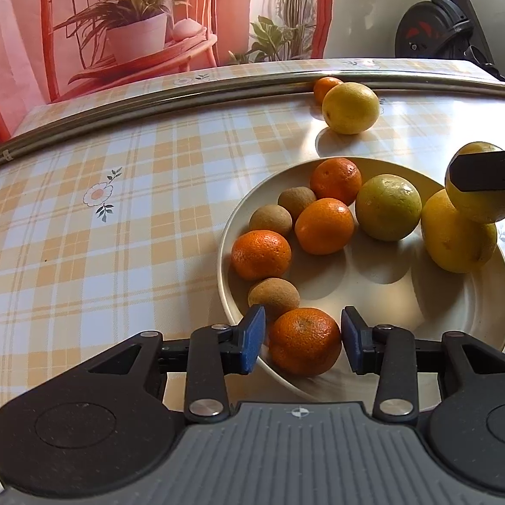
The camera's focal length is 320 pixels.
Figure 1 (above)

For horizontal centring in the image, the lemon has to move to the left.
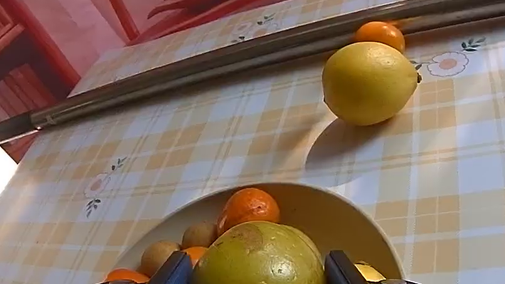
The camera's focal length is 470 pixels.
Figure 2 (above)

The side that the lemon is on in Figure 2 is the right.
